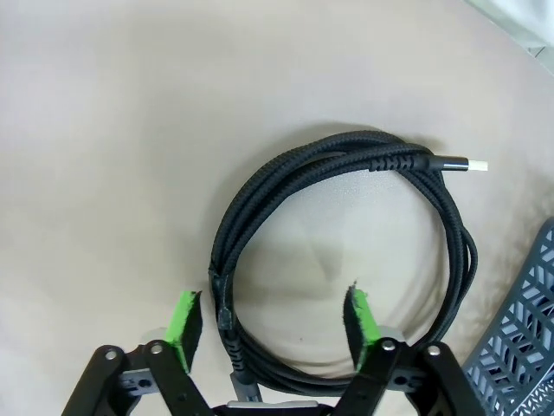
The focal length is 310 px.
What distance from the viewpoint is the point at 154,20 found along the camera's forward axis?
4.42 inches

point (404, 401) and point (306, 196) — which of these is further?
point (404, 401)

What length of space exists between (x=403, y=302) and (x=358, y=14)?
0.540 ft

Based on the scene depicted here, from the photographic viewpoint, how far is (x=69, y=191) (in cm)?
13.5

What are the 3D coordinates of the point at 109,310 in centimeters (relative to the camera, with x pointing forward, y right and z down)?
(16.1, -9.9, 5.7)

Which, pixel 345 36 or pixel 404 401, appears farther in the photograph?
pixel 404 401

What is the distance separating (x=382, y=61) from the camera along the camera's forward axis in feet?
0.423

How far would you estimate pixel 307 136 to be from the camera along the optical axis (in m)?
0.139

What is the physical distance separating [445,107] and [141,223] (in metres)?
0.165

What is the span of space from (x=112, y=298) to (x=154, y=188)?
73 millimetres

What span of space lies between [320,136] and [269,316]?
0.102 metres

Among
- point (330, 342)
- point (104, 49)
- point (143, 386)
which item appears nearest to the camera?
point (143, 386)

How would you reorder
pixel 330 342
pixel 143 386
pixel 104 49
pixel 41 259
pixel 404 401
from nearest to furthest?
1. pixel 143 386
2. pixel 104 49
3. pixel 41 259
4. pixel 330 342
5. pixel 404 401

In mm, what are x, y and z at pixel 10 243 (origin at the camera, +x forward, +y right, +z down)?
(140, -161, 17)

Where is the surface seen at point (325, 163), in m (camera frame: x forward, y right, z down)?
(0.127, 0.020, -0.021)

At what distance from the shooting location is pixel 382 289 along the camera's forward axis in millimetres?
175

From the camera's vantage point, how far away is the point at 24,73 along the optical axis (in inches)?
4.31

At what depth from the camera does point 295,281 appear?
16.6cm

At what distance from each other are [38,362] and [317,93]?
269mm

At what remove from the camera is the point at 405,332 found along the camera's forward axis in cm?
19.1

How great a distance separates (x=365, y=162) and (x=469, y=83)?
8.1cm

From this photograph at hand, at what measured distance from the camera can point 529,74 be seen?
13.5cm

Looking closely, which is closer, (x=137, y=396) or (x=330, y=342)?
(x=137, y=396)
